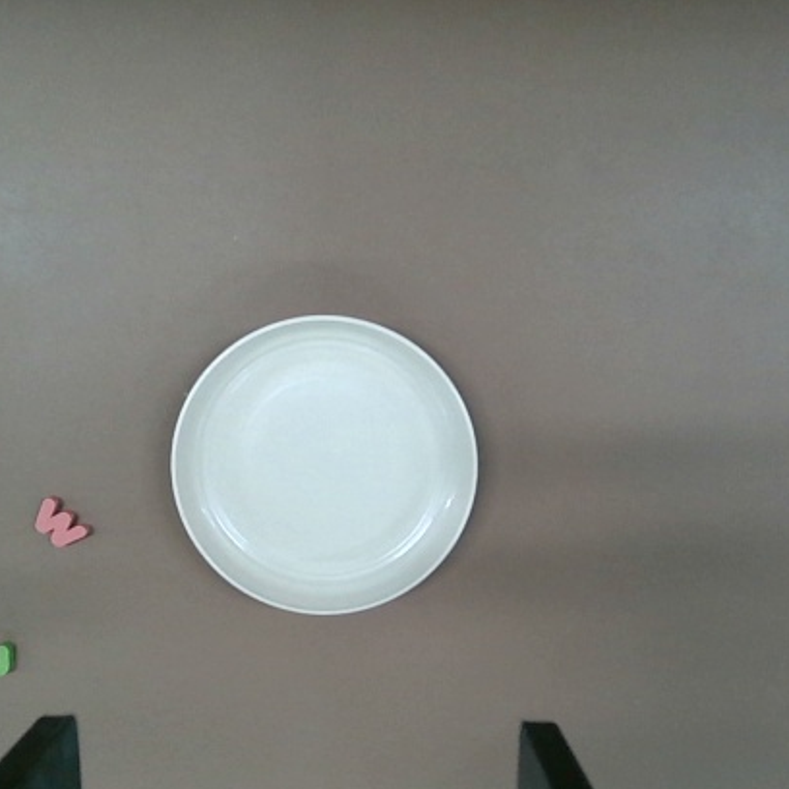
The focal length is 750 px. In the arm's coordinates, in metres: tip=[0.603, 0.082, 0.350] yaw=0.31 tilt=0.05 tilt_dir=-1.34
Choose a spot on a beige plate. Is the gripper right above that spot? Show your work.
Beige plate: at (321, 463)
Spot straight below the gripper: (335, 467)
Gap right in the picture ~ -0.010 m
Gap up in the picture ~ 0.003 m
Picture right, in the arm's axes = (cos(yaw), sin(yaw)) = (cos(0.31), sin(0.31)) = (0.952, 0.305)
Picture up, in the arm's axes = (-sin(yaw), cos(yaw)) = (-0.305, 0.952)
Move = gap right * picture right + gap up * picture up = -0.010 * (0.952, 0.305) + 0.003 * (-0.305, 0.952) = (-0.010, 0.000) m
New position = tip + move = (0.603, 0.082) + (-0.010, 0.000) = (0.593, 0.082) m
Distance to move = sqrt((-0.010)**2 + 0.000**2) = 0.010 m
Lined up (within 0.02 m)? 0.010 < 0.02, so yes
